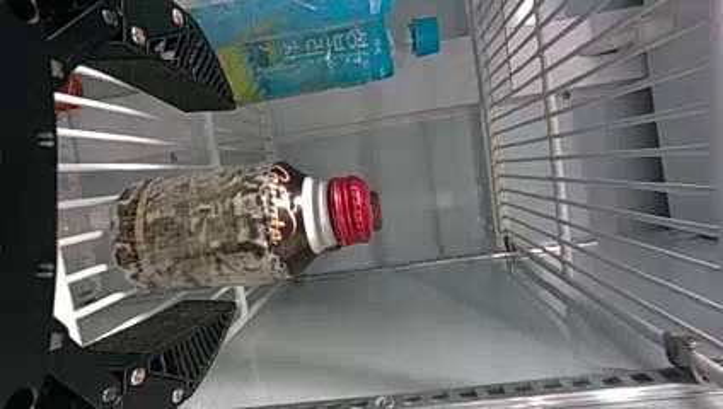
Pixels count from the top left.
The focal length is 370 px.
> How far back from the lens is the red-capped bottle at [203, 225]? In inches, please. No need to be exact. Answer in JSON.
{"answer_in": 7}
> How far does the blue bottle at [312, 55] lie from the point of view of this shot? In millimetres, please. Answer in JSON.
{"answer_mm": 312}
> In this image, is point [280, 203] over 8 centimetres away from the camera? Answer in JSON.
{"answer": true}
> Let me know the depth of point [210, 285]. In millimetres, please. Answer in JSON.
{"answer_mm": 199}
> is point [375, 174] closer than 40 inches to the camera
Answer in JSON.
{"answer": true}
